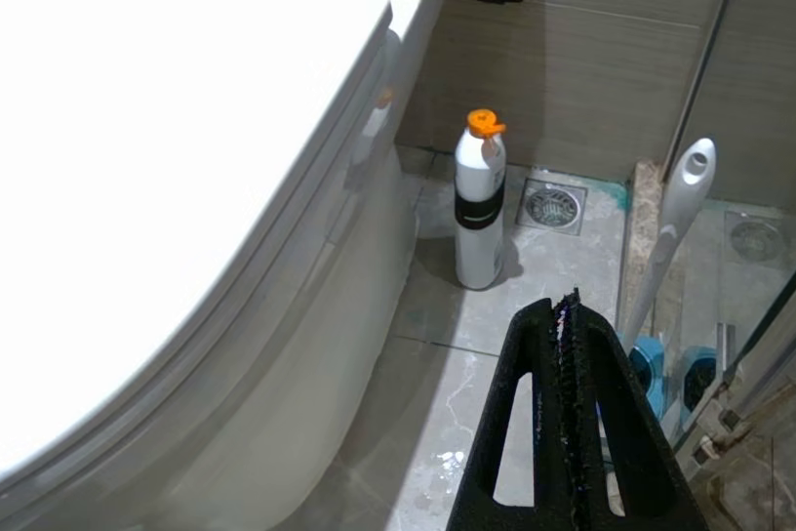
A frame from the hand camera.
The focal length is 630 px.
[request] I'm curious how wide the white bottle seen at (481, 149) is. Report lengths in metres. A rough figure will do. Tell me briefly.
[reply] The width of the white bottle seen at (481, 149) is 0.06 metres.
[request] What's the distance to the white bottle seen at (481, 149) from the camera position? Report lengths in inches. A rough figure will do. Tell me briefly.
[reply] The distance between the lens and the white bottle seen at (481, 149) is 28 inches.
